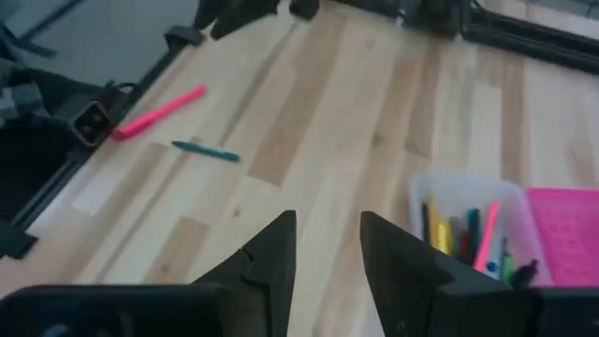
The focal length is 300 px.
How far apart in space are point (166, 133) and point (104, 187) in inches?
3.84

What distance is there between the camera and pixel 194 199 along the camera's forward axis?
0.35m

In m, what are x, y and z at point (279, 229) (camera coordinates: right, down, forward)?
(-0.006, 0.017, 0.088)

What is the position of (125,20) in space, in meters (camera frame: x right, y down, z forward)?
(-1.046, -0.907, 1.814)

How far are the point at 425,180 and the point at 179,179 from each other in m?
0.30

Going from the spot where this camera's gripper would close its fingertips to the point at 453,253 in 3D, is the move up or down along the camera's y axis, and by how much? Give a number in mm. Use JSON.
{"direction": "down", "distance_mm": 73}

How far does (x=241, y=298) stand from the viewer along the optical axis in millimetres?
42

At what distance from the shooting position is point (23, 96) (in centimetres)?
72.4

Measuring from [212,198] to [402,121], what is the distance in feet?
0.93

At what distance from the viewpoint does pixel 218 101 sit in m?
0.43

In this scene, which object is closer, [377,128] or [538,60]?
[377,128]

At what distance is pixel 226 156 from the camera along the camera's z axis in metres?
0.38

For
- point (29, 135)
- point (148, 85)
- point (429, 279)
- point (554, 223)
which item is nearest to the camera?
point (429, 279)

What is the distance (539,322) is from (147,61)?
53.2cm

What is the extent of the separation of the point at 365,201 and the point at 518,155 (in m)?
0.24

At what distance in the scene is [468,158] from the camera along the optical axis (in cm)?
41.5

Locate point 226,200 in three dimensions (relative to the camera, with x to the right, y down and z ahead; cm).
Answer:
(-8.6, 3.5, 35.7)

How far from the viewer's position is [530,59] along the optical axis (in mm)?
534

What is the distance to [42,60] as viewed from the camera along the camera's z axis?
5.269 feet

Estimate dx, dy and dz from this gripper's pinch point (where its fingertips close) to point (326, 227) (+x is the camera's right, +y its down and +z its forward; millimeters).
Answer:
(20, 47, 240)

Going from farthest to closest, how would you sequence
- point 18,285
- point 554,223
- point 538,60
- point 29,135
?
point 29,135 > point 538,60 > point 554,223 > point 18,285

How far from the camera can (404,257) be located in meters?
0.07

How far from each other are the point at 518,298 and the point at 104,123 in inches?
17.17

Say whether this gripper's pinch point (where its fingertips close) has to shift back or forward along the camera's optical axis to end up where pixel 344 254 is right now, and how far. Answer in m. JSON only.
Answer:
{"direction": "forward", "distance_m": 0.226}

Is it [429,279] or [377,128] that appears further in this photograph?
[377,128]

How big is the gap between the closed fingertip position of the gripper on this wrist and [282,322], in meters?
0.04

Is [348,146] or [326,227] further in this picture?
[348,146]
